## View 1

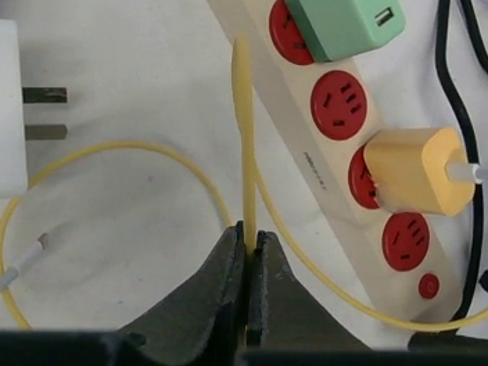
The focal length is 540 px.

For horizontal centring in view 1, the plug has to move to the left.
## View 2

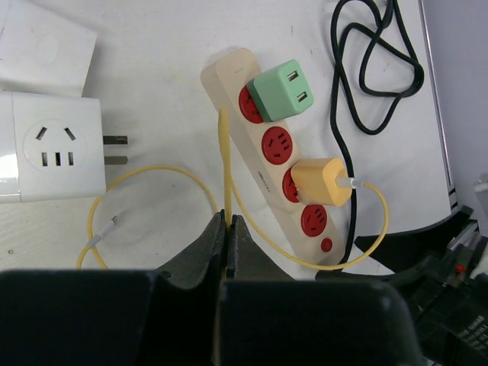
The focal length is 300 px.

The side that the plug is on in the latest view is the right.
